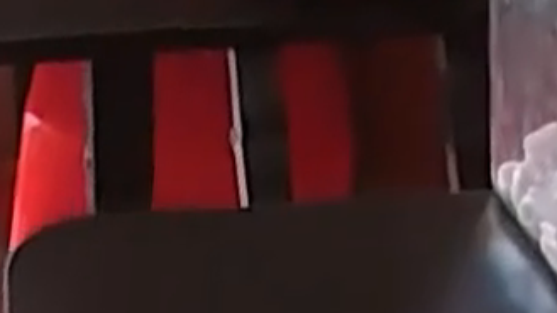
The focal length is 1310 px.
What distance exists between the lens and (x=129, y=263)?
49.4 cm

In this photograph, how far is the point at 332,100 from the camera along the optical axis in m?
0.92

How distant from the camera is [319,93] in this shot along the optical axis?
0.92m

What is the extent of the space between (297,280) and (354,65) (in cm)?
40.3

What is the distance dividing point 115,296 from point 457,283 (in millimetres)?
131

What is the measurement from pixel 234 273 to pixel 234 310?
0.02 meters

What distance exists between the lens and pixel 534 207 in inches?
19.44

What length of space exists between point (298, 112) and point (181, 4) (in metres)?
0.30

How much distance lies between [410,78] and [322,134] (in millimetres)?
97

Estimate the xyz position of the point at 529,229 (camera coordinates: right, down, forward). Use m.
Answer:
(0.095, 0.028, 0.498)

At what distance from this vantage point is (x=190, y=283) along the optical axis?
0.50 m

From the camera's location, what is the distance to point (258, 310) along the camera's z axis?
1.681 ft

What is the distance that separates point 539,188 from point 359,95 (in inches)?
16.68

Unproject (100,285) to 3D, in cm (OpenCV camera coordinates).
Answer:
(-6.7, 4.8, 49.5)

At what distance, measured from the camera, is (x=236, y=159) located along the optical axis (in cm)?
82.3

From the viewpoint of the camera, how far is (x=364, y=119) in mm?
936

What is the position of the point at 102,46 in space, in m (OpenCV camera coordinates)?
(-0.086, -0.053, 0.634)

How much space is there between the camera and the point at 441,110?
91.1cm
